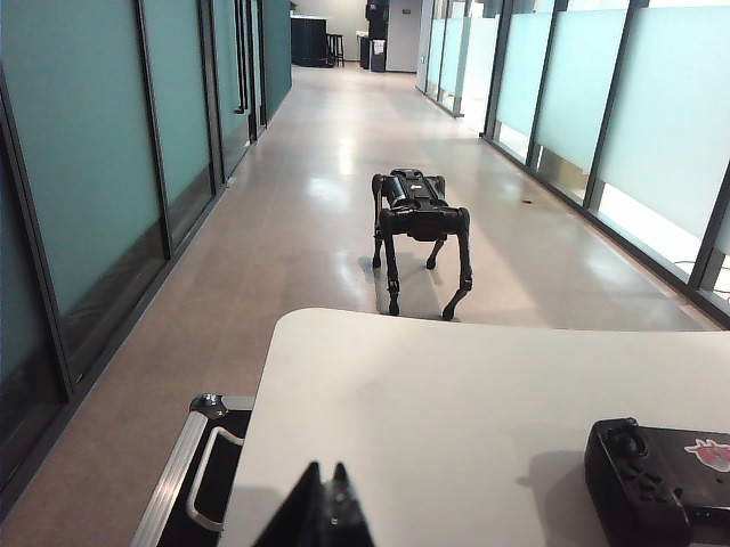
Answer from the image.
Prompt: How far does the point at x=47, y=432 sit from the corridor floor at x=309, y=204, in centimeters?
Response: Approximately 217.9 centimeters.

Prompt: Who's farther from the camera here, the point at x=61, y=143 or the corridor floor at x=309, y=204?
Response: The corridor floor at x=309, y=204 sits farther back.

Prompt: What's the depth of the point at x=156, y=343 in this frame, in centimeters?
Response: It's 181.4 centimeters away.

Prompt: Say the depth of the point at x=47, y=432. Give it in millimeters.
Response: It's about 1339 millimeters away.

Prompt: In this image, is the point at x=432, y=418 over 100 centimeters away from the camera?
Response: no

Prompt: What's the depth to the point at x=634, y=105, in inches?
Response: The camera is 110.5 inches from the point at x=634, y=105.

